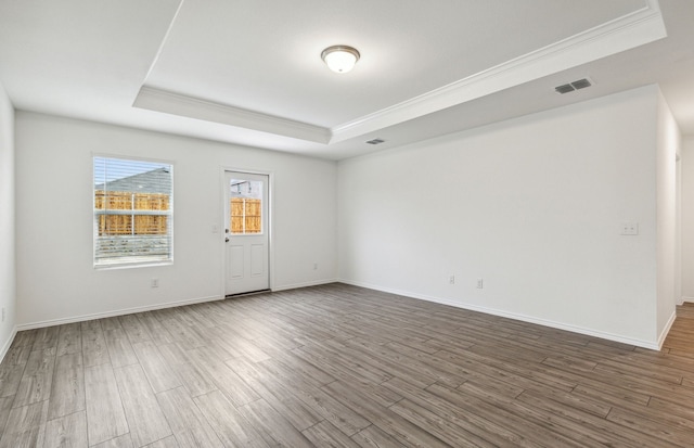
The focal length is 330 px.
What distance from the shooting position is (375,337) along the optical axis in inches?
142

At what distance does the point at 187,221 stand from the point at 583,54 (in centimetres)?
528

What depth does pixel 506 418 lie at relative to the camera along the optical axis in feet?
6.90

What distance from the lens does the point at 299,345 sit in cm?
339

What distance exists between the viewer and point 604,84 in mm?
3193

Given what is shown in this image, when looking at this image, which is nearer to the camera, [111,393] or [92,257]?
[111,393]

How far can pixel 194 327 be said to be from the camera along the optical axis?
3990 millimetres

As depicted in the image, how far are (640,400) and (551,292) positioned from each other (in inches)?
66.6

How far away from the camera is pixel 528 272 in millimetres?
4098

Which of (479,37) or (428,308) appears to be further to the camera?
(428,308)

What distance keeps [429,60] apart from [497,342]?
2944mm

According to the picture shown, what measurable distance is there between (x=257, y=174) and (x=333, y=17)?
12.7ft

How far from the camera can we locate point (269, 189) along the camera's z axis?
20.0ft

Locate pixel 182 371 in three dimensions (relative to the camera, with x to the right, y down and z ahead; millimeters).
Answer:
(-1412, 1268, 2803)

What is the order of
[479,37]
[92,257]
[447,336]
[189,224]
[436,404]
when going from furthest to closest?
[189,224]
[92,257]
[447,336]
[479,37]
[436,404]

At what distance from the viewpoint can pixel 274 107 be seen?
4426 millimetres

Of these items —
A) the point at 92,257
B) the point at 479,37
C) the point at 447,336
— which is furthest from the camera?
the point at 92,257

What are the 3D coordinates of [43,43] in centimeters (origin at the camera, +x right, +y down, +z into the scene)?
(-227, -135, 245)

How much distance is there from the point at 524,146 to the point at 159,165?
513 centimetres

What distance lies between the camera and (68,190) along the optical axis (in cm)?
415

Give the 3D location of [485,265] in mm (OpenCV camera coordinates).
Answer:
(1925, 574, 4539)

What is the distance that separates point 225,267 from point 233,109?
8.56 feet

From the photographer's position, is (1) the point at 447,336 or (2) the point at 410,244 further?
(2) the point at 410,244
